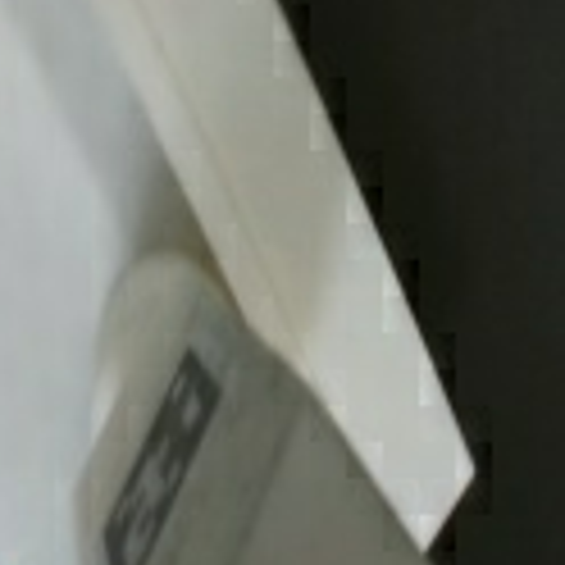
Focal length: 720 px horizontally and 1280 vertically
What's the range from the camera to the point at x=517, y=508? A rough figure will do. 191 millimeters
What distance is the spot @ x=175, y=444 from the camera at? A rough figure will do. 98 millimeters
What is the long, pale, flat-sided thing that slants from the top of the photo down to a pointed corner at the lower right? A white strip or panel edge
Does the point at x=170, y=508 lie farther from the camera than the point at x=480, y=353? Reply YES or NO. NO
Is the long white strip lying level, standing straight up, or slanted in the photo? It is slanted, running from the upper left to the lower right.
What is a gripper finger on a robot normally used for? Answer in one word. Grasping
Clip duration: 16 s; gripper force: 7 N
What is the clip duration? 16 s
